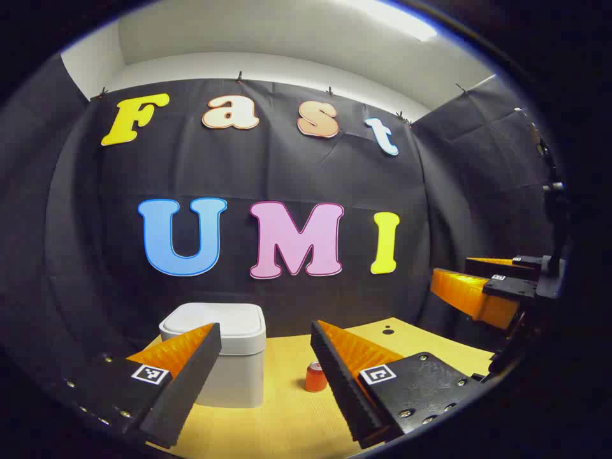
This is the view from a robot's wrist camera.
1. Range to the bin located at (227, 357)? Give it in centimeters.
Approx. 27.0 cm.
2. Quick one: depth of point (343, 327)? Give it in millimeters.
Approx. 828 mm.
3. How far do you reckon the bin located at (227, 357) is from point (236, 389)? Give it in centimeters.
Approx. 11.1 cm.
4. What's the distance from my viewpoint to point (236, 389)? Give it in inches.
Approx. 10.6 in.
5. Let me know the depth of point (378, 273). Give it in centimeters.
Approx. 85.4 cm.
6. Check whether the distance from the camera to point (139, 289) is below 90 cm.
Yep.
